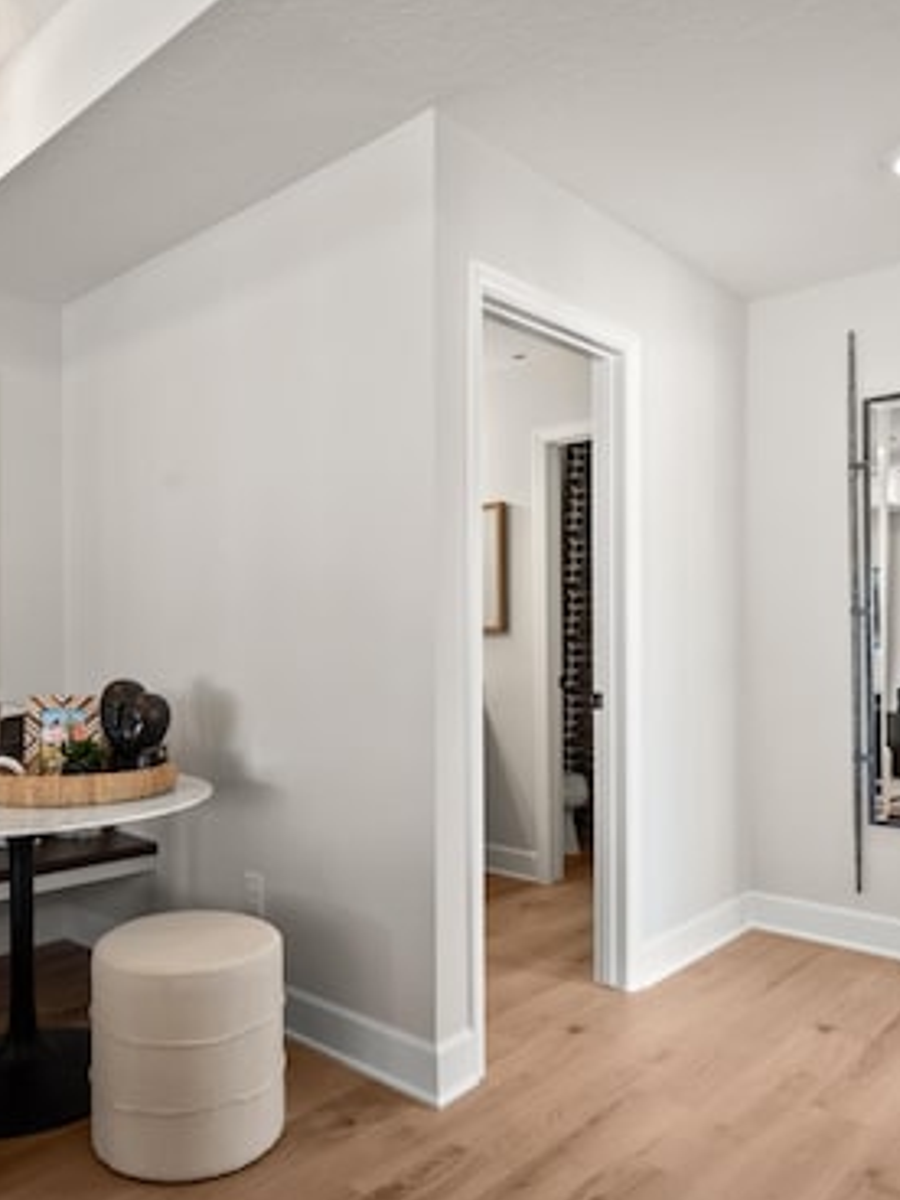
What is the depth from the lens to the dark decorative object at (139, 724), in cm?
249.4
